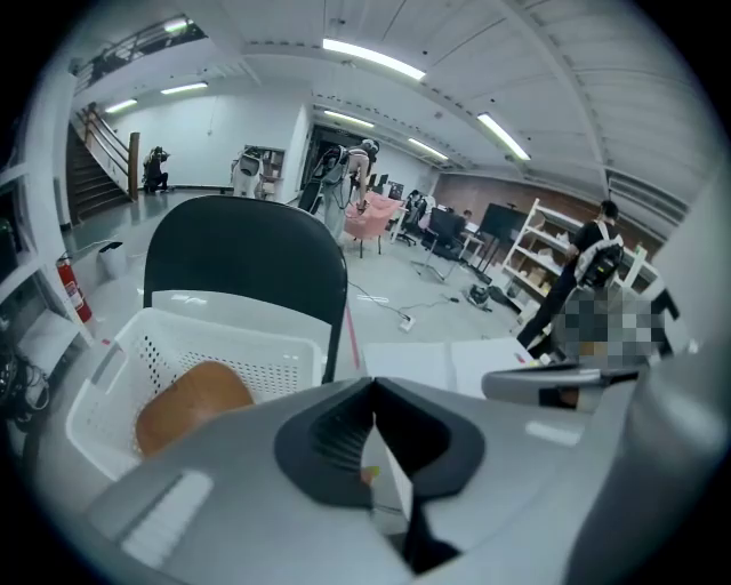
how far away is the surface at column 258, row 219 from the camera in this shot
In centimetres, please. It's roughly 26.0 centimetres from the lens.
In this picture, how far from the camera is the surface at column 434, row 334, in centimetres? The surface at column 434, row 334 sits about 139.1 centimetres away.
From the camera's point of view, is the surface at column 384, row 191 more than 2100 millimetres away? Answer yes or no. yes
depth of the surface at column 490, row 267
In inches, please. I'd say 139.2 inches.
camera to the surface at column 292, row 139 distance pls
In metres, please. 2.636 metres or so.
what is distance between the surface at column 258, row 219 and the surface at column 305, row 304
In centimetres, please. 17.6 centimetres
